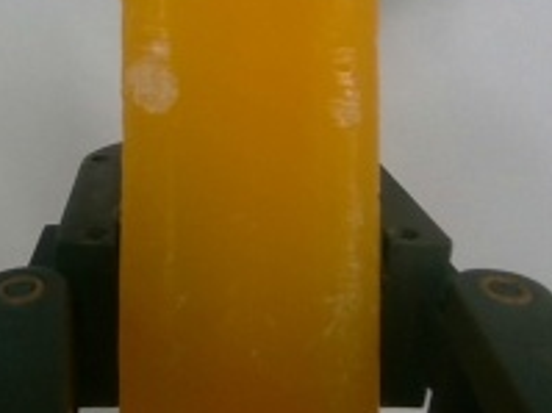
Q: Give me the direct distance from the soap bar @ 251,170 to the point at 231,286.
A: 1.4 centimetres
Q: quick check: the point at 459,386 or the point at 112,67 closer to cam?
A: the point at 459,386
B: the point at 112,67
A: A
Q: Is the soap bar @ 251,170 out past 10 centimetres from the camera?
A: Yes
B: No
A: B
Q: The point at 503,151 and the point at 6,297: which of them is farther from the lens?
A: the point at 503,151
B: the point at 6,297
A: A
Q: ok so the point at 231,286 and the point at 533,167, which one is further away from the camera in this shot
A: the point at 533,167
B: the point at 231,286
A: A
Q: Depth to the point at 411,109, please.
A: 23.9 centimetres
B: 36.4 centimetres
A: A
